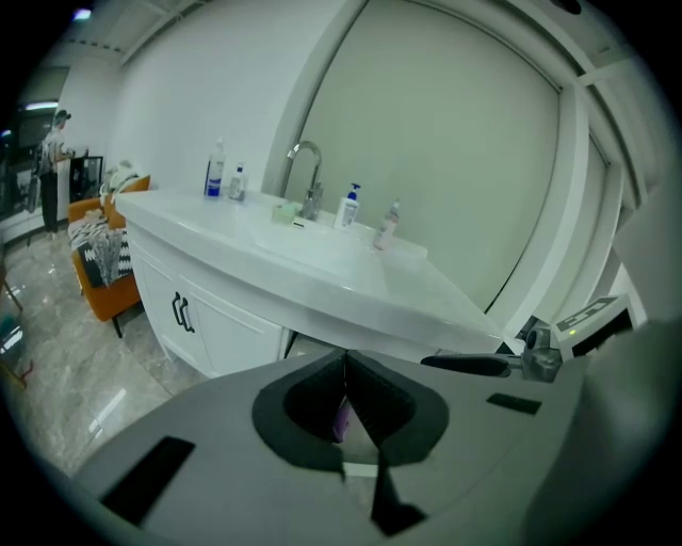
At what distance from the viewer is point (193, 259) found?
247 mm

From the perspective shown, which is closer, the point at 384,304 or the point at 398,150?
the point at 384,304

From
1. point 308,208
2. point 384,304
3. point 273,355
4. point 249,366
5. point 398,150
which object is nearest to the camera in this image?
point 384,304

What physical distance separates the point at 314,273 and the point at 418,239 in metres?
0.780

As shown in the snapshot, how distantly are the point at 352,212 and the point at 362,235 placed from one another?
0.107 m

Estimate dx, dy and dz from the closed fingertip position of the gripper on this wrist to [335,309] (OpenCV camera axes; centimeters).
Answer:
(-1.8, -0.5, 8.9)

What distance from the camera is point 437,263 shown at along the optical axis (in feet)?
2.775

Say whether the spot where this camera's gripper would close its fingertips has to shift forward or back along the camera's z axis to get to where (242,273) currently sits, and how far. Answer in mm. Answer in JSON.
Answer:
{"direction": "forward", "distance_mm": 89}

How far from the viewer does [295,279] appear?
0.626 feet

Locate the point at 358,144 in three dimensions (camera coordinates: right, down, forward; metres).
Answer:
(0.075, -0.619, 0.664)

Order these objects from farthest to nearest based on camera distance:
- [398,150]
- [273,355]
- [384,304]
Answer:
[398,150], [273,355], [384,304]

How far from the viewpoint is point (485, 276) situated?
2.743ft

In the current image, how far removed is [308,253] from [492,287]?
118.9cm

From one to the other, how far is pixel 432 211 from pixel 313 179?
1.998ft

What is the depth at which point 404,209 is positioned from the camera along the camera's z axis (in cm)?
76.1

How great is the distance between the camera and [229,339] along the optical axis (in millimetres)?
322

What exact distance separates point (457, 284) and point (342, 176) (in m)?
0.917

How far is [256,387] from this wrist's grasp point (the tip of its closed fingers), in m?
0.073

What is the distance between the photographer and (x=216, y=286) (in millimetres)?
263

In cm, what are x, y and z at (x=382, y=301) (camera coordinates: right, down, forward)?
(4.6, 3.6, 18.6)

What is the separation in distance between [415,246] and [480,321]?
43.9cm

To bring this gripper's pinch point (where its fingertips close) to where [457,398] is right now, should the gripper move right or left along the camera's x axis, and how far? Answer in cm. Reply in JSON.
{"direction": "right", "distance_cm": 3.4}

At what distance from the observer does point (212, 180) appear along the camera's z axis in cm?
45.2

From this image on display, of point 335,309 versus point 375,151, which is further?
point 375,151

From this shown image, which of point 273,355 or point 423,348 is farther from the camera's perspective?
point 273,355

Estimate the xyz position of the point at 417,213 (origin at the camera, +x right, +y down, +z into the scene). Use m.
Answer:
(0.382, -0.296, 0.760)

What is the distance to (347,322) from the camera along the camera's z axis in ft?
0.817
